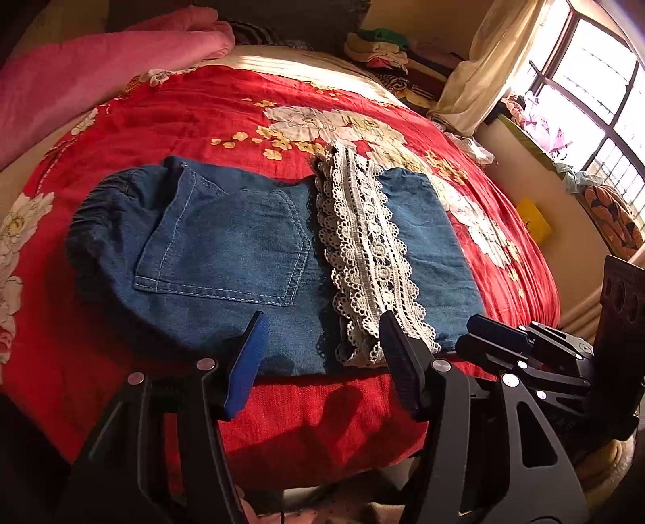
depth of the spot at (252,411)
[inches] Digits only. 5.1
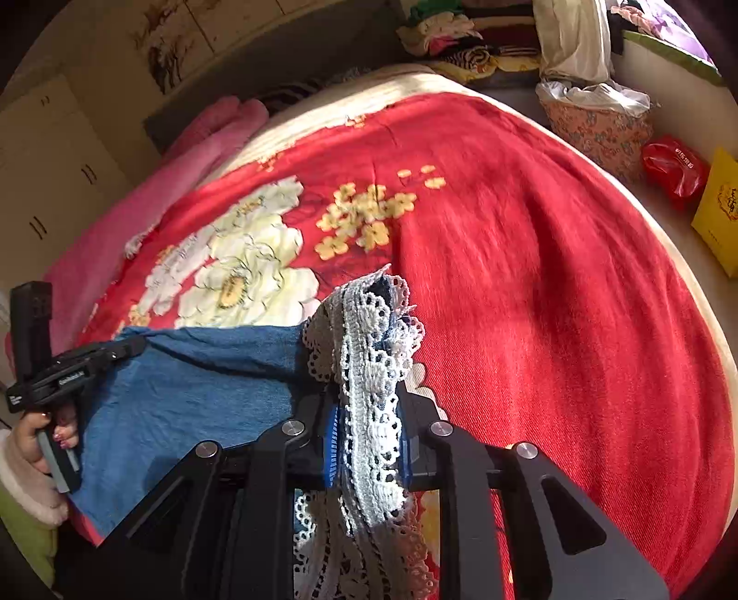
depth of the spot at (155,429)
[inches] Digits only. 5.9
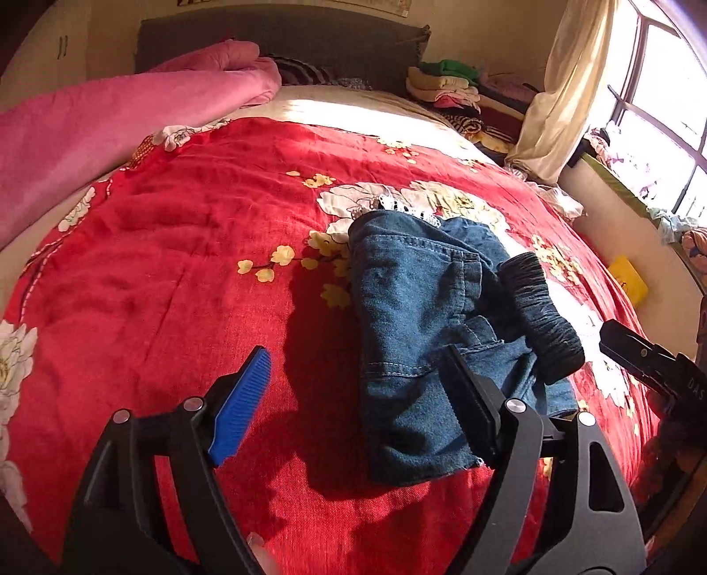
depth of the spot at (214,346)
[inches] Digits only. 6.1
